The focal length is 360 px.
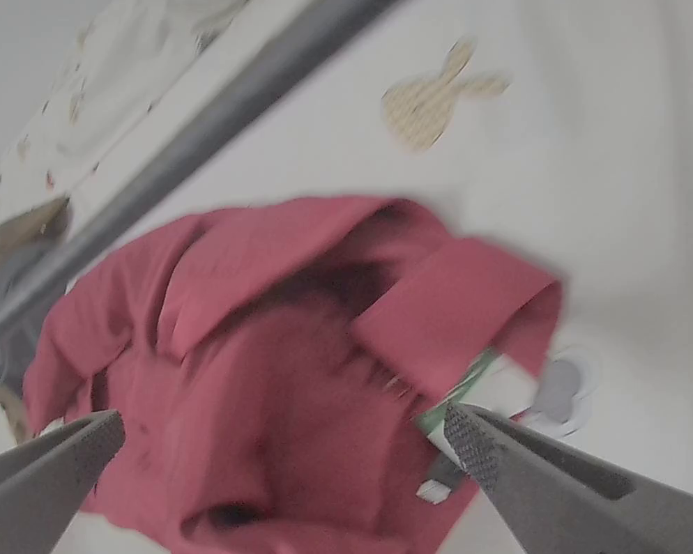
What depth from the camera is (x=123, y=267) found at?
0.281 meters

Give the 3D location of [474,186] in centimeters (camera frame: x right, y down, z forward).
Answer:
(7.4, -5.0, 19.9)

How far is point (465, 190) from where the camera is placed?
202mm

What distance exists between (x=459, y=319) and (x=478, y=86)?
0.149 meters

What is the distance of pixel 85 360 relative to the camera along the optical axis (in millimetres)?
357

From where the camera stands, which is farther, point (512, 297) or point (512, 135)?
point (512, 135)

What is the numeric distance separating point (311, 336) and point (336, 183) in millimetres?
119

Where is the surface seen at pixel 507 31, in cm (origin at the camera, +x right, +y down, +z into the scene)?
(11.1, -15.4, 19.7)

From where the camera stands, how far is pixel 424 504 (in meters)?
0.178

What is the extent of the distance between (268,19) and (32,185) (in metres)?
0.803

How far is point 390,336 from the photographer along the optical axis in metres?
0.168

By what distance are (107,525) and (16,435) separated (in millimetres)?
394

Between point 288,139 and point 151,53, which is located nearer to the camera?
point 288,139

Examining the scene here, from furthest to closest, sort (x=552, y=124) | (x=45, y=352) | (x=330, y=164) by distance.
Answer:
(x=45, y=352) → (x=330, y=164) → (x=552, y=124)

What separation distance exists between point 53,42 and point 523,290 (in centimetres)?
119.2

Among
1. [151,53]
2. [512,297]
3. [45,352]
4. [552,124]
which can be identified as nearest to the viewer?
[512,297]

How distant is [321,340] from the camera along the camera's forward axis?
7.05 inches

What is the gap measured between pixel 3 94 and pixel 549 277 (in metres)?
1.358

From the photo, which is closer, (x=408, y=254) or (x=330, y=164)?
(x=408, y=254)

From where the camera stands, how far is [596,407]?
0.499ft

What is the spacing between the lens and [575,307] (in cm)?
16.5

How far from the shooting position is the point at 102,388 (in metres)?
0.355

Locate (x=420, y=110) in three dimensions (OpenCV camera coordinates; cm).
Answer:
(5.2, -10.8, 22.4)
